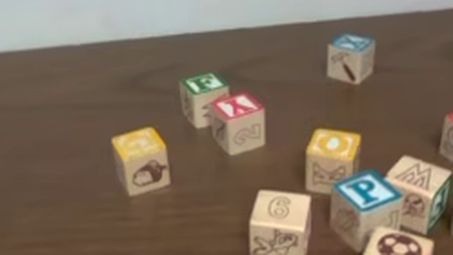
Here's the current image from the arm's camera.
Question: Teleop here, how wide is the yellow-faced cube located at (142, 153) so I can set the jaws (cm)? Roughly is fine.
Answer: The real width of the yellow-faced cube located at (142, 153) is roughly 3 cm.

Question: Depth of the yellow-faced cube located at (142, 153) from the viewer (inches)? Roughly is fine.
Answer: From the viewpoint of this photo, the yellow-faced cube located at (142, 153) is 15 in away.

